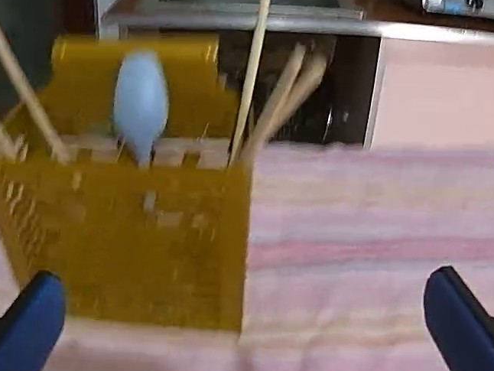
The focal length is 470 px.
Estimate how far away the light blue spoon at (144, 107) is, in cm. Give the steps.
Actual size ≈ 3.4 cm
Endpoints: (112, 104), (168, 110)
Size in pixels = √((168 - 112)² + (110 - 104)²) = 56 px
Distance from the camera = focal length × actual size / size in pixels = 470 × 3.4 / 56 = 28.5 cm
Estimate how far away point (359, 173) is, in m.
0.437
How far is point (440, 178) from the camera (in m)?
0.434
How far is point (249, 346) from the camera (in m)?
0.276
